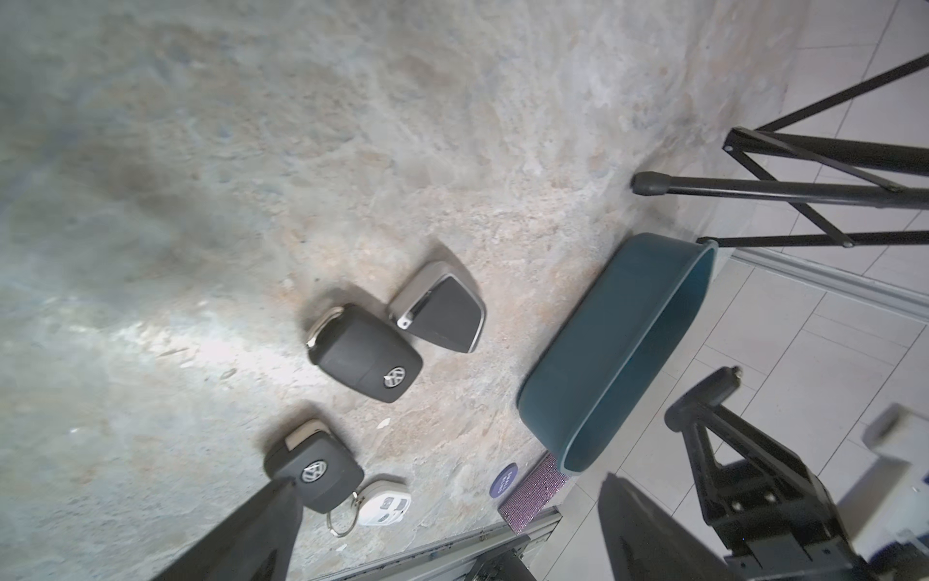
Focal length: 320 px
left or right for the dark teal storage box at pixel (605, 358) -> right
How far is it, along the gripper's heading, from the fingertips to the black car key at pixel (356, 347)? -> 2.4 in
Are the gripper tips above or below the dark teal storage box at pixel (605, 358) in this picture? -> below
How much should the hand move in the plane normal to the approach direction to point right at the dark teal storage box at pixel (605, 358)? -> right by 5.1 in and down by 3.0 in
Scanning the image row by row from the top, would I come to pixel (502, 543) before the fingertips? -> no
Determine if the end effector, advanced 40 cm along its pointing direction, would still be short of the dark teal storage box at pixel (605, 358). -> no
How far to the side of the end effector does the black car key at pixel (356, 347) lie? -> left by 1.7 in
